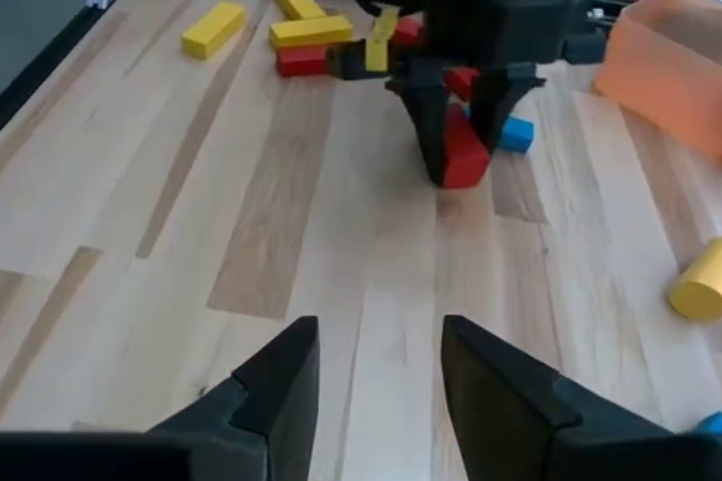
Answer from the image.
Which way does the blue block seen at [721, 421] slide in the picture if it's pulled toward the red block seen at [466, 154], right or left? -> left
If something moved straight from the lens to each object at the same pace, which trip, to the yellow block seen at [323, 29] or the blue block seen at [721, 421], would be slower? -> the yellow block
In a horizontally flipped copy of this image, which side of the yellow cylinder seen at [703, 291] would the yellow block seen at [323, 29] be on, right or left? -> right
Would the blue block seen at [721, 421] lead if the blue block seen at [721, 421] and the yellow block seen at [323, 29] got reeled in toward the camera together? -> yes
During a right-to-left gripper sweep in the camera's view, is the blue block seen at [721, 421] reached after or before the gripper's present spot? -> before
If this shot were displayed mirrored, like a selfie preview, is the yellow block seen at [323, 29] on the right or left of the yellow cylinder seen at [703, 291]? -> right
